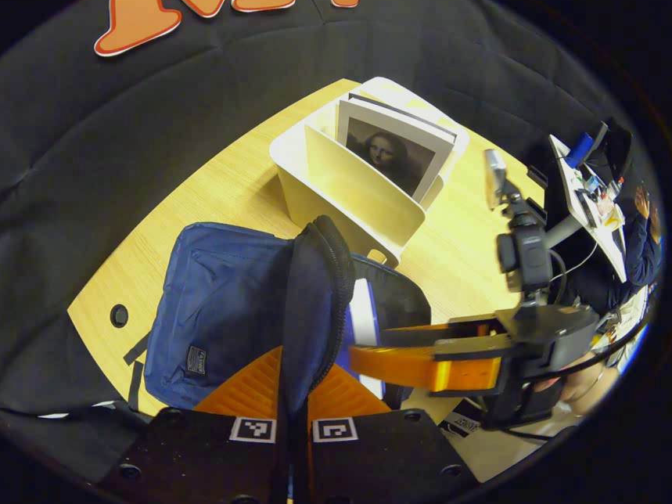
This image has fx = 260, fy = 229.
Which of the two, the spot at [135, 214] or the spot at [254, 70], is further from the camera?
(A) the spot at [135, 214]
(B) the spot at [254, 70]
Answer:
A
Tell me how far into the scene the spot at [397, 150] sits, measured from the camera.
(A) 33.2 cm
(B) 23.2 cm
Answer:
A
I wonder if the spot at [443, 131] is further away from the camera than the spot at [163, 420].
(A) Yes
(B) No
Answer:
A
Given the spot at [100, 186] and the spot at [476, 163], return the one closer to the camera.
(A) the spot at [100, 186]
(B) the spot at [476, 163]
Answer:
A
Tell me the distance between the spot at [100, 186] and the spot at [135, 214].
(A) 9.4 cm
(B) 14.0 cm
Answer:
B
